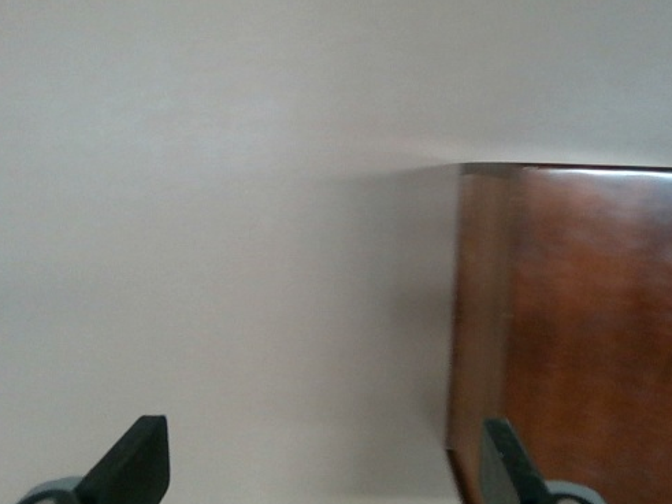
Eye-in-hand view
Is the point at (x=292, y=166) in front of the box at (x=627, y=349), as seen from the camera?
No.
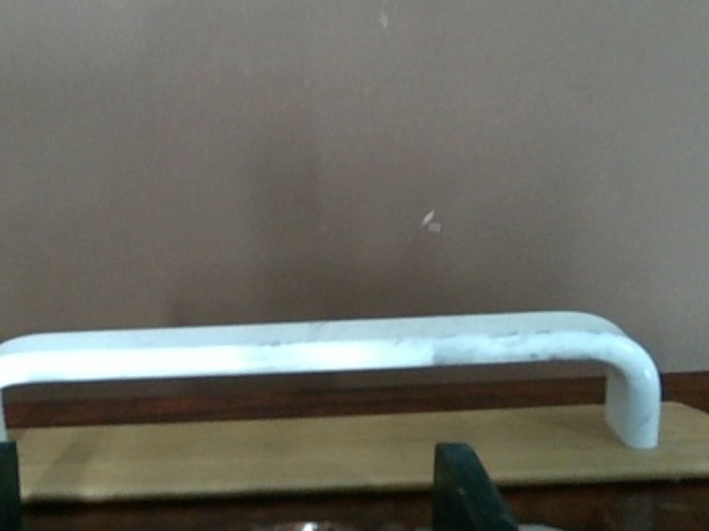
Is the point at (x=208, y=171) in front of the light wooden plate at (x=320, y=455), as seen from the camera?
No.
